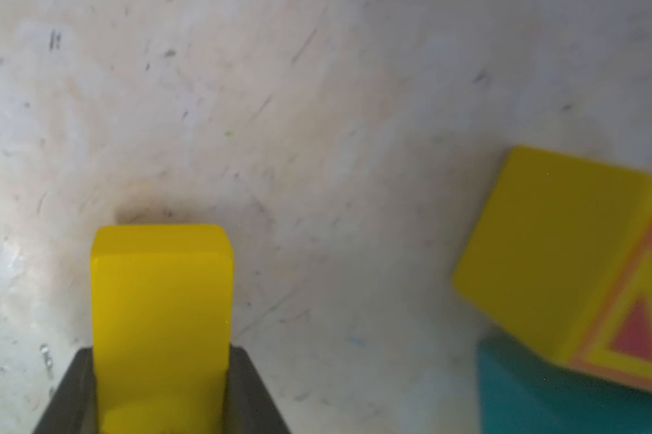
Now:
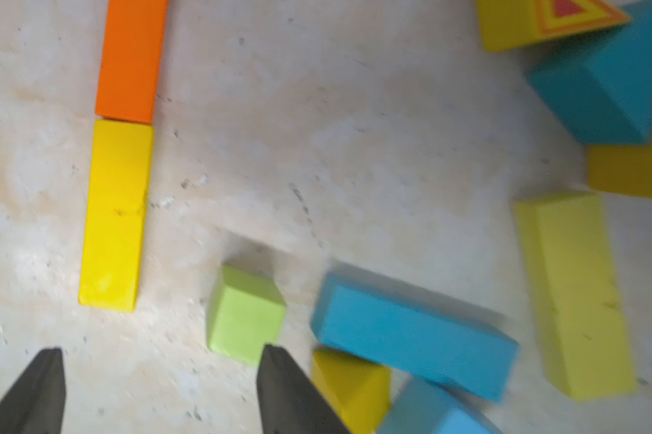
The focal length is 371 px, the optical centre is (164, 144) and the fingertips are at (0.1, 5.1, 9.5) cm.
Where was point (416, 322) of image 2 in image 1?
out of view
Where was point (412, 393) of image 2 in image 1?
out of view
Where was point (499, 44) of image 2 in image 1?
[484, 307]
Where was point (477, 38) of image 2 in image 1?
[451, 261]
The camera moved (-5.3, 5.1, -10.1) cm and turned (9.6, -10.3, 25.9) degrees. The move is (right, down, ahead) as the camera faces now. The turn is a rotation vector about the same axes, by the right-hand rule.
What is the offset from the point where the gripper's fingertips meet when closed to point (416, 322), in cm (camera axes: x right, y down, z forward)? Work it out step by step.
Match in image 1: out of view, so can't triangulate
Depth ≈ 17.7 cm
Right of the camera ≈ 12.0 cm
Down from the camera ≈ 7.9 cm
From the fingertips = (right, down, depth) − fingertips = (12.0, 7.9, 17.7) − (0.1, 5.1, 9.5) = (11.9, 2.8, 8.2) cm
Is that point where the fingertips would close? no
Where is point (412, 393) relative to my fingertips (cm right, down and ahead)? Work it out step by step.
Match in image 1: out of view, so can't triangulate
Depth ≈ 18.4 cm
Right of the camera ≈ 12.3 cm
Down from the camera ≈ 11.5 cm
From the fingertips = (right, down, depth) − fingertips = (12.3, 11.5, 18.4) − (0.1, 5.1, 9.5) = (12.2, 6.4, 8.9) cm
Is that point where the fingertips would close? no
